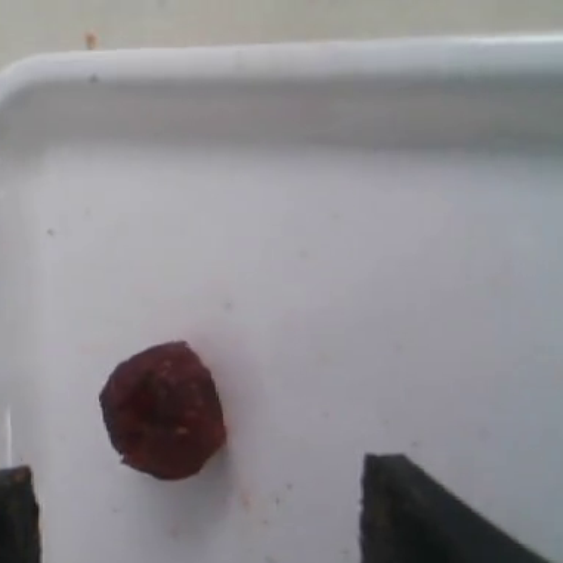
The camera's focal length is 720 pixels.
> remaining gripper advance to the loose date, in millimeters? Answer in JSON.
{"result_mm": 39}
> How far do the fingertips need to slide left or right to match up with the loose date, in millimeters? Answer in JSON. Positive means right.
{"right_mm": -6}
